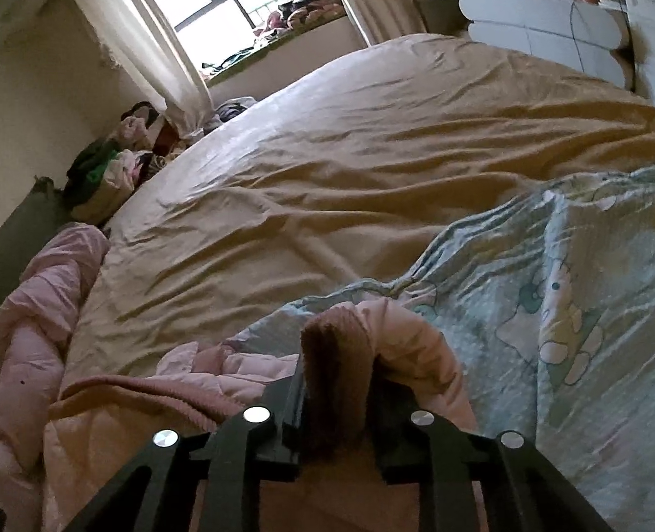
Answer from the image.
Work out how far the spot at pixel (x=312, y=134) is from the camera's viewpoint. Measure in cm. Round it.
57 centimeters.
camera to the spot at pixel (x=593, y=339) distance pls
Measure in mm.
146 millimeters.
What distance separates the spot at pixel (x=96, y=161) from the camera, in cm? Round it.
133 centimeters.
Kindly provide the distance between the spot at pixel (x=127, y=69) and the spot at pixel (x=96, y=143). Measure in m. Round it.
0.70 meters.
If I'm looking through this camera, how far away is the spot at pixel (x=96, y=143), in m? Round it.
1.44 meters.
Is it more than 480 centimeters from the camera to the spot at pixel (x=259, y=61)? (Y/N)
N.
